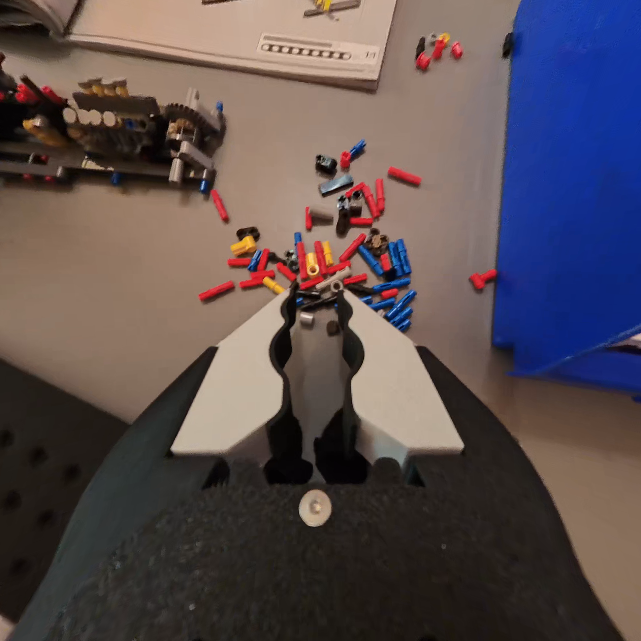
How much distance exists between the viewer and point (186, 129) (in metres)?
0.19

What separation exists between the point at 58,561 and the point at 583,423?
0.23 metres

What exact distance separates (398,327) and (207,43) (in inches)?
10.60

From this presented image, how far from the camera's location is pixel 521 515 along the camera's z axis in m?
0.05

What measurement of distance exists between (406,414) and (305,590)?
4.2 cm

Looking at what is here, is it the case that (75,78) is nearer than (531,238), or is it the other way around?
(531,238)

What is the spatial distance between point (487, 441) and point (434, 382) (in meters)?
0.02

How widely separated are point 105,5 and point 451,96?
0.963 ft

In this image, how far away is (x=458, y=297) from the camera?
0.17 m

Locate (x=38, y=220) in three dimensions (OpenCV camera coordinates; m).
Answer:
(-0.203, -0.072, 0.197)

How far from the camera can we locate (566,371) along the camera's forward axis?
113mm

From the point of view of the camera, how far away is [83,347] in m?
0.18

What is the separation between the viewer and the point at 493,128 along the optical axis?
0.20m

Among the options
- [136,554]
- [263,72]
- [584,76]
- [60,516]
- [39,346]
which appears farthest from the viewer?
[263,72]

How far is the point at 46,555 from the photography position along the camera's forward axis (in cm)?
13.7

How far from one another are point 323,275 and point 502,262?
0.367 feet

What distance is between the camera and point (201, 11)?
0.22 meters

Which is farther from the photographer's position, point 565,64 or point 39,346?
point 39,346

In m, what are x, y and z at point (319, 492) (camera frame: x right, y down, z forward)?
(0.000, 0.033, 0.052)

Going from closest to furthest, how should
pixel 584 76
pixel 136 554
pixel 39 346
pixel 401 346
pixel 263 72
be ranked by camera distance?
pixel 136 554
pixel 401 346
pixel 584 76
pixel 39 346
pixel 263 72

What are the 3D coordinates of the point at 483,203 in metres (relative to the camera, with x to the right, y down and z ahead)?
(0.112, -0.080, 0.185)

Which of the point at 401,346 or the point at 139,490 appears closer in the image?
the point at 139,490

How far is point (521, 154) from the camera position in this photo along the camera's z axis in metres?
0.17
